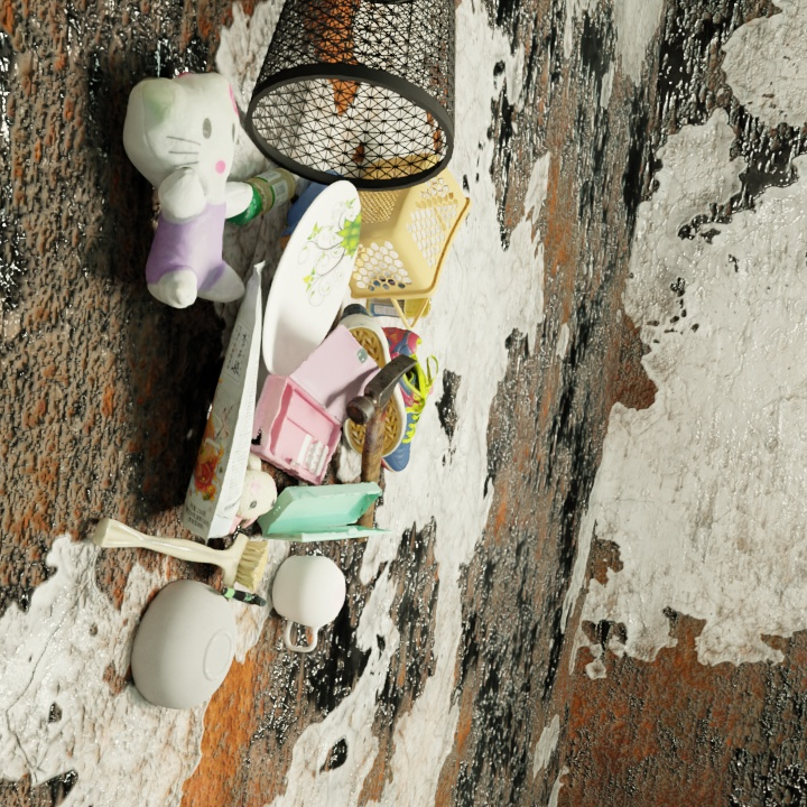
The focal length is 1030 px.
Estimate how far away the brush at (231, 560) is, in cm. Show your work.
Edges: (95, 527), (265, 567)
Actual size across the line of sight ≈ 17.9 cm
Size in the image = sqrt((265 - 95)^2 + (567 - 527)^2) = 175 px
Depth = focal length * actual size / size in the image = 1030 * 17.9 / 175 = 105.4 cm
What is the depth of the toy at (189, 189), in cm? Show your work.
Edges: (177, 76), (212, 302)
Actual size across the line of sight ≈ 20.8 cm
Size in the image = sqrt((212 - 177)^2 + (302 - 76)^2) = 229 px
Depth = focal length * actual size / size in the image = 1030 * 20.8 / 229 = 93.6 cm
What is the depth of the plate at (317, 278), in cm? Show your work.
Edges: (338, 181), (288, 375)
Actual size across the line of sight ≈ 22.4 cm
Size in the image = sqrt((338 - 288)^2 + (375 - 181)^2) = 200 px
Depth = focal length * actual size / size in the image = 1030 * 22.4 / 200 = 115.4 cm
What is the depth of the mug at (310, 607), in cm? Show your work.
Edges: (307, 555), (307, 652)
Actual size across the line of sight ≈ 12.4 cm
Size in the image = 652 - 555 = 97 px
Depth = focal length * actual size / size in the image = 1030 * 12.4 / 97 = 131.7 cm
